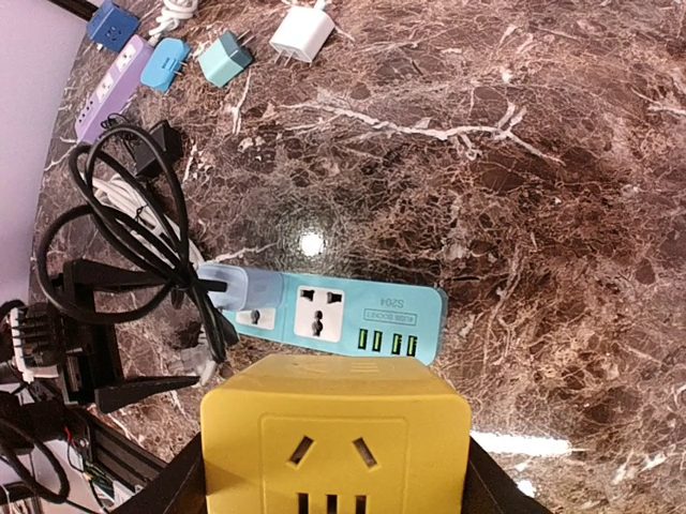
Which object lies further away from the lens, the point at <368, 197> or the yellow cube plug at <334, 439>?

the point at <368, 197>

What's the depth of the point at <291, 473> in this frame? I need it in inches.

2.9 in

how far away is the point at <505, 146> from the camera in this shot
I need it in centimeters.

22.5 cm

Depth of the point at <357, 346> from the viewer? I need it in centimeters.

22.5 cm

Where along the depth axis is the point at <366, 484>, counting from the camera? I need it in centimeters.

7.2 cm

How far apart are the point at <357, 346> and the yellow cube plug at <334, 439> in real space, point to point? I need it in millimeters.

153 mm

